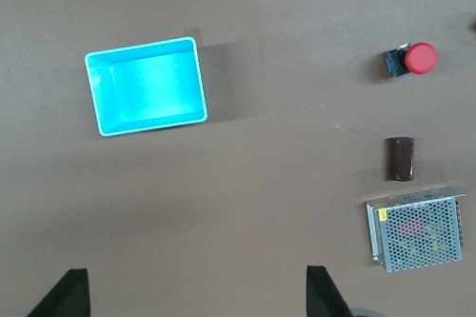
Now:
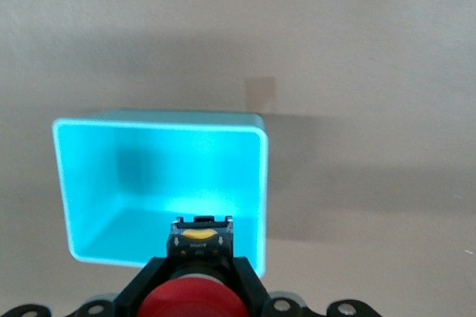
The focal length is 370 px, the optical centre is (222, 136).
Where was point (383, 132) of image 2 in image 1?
[260, 45]
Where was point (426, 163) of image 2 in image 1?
[286, 58]
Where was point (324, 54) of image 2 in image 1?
[221, 9]
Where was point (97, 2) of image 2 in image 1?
[96, 2]
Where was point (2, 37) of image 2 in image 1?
[40, 31]
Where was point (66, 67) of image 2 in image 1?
[80, 41]
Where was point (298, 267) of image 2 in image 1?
[234, 137]
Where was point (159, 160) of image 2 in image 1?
[142, 86]
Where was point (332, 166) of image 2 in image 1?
[239, 69]
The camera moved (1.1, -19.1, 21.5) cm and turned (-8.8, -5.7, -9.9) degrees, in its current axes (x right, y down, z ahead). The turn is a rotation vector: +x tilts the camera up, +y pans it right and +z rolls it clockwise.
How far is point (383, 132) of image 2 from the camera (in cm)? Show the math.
Match in image 1: (260, 45)
Lens distortion: small
With the camera's turn undone = (260, 45) rotated by (8.8, 5.7, 9.9) degrees = (322, -8)
Parallax in y = -8 − 132 = -140 px
Pixels from centre = -8 − 136 = -144 px
Depth = (focal length × move down − pixels from centre × move ahead) / parallax = (370 × (-19.1) − (-144) × 21.5) / (-140) = (-7067 − (-3096)) / (-140) = -3971 / (-140) = 28.4 cm
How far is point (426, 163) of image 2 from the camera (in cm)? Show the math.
Match in image 1: (286, 58)
Lens distortion: small
With the camera's turn undone = (286, 58) rotated by (8.8, 5.7, 9.9) degrees = (347, 10)
Parallax in y = 10 − 163 = -153 px
Pixels from centre = 10 − 136 = -126 px
Depth = (focal length × move down − pixels from centre × move ahead) / parallax = (370 × (-19.1) − (-126) × 21.5) / (-153) = (-7067 − (-2709)) / (-153) = -4358 / (-153) = 28.5 cm
